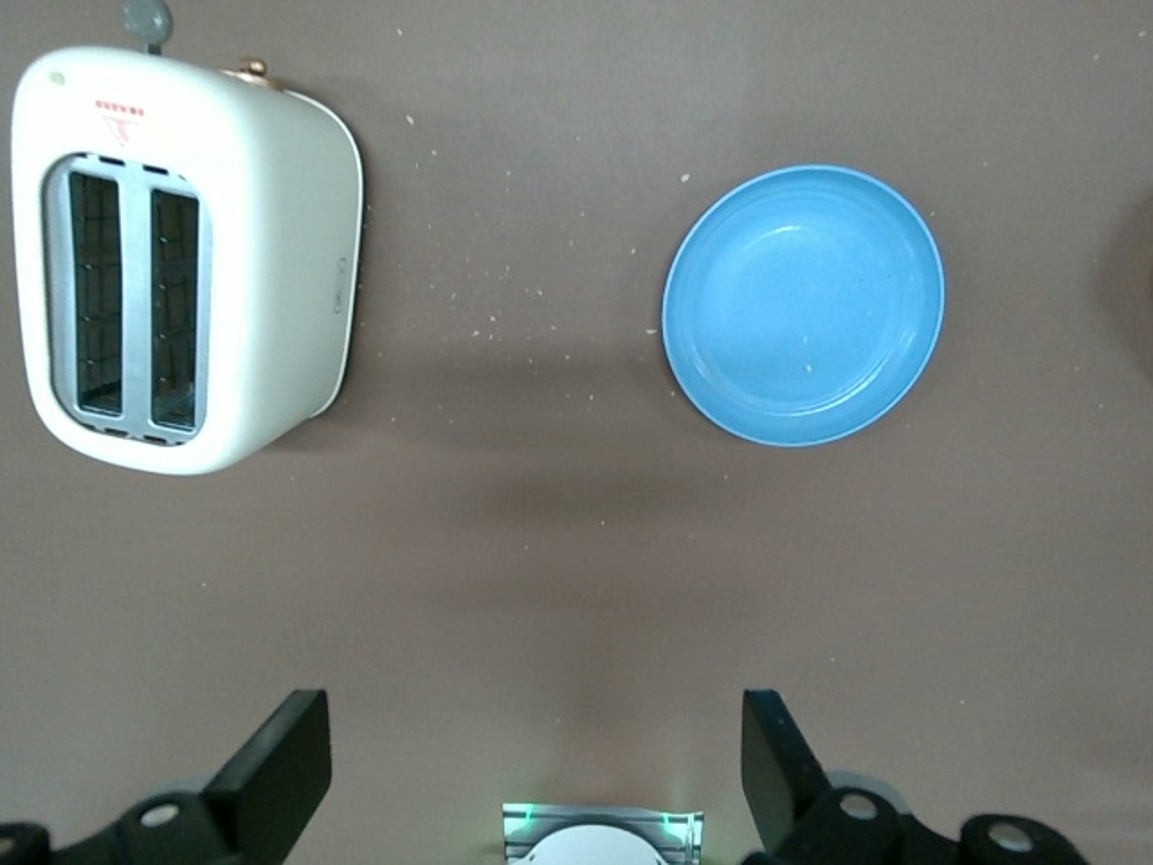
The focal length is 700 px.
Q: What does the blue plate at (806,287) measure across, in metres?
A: The blue plate at (806,287): about 0.198 m.
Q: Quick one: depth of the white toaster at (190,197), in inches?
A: Close to 14.8 in.
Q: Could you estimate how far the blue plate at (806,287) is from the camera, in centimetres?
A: Somewhere near 50.7 cm.
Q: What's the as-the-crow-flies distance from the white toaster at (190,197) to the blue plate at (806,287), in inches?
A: About 15.7 in apart.
